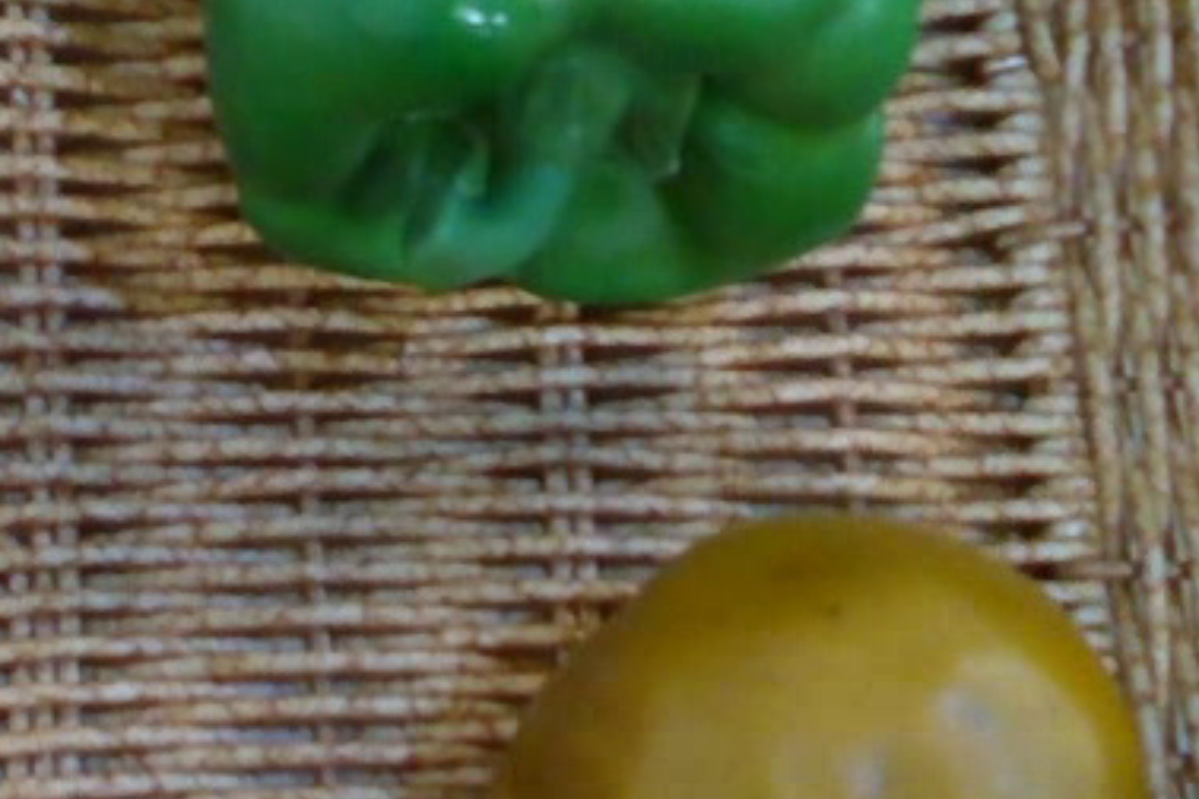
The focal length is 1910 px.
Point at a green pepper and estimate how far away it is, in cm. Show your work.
Location: (578, 58)
Endpoints: (210, 61), (905, 61)
Size in pixels = 905 − 210 = 695 px
Real size ≈ 6.2 cm
Distance = focal length × real size / size in pixels = 1910 × 6.2 / 695 = 17.0 cm
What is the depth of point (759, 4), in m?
0.163
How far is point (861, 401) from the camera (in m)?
0.224
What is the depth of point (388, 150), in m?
0.180
